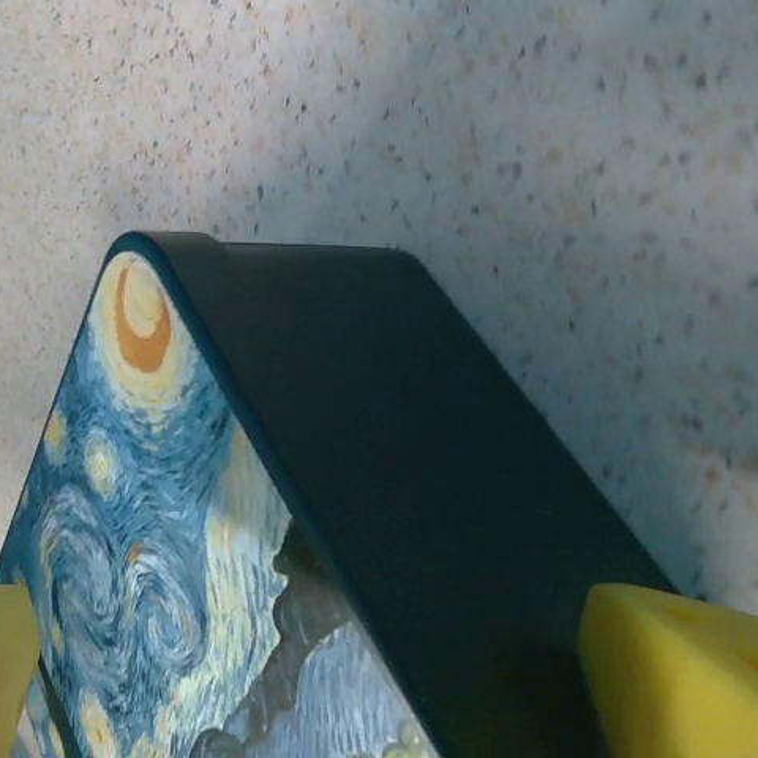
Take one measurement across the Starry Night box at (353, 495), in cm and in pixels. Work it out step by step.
Real span ≈ 14.6 cm
Endpoints: (21, 495), (600, 495)
Span in the image = 600 - 21 = 579 px
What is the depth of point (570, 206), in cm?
12.6
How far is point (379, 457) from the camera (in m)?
0.101
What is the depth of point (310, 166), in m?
0.179
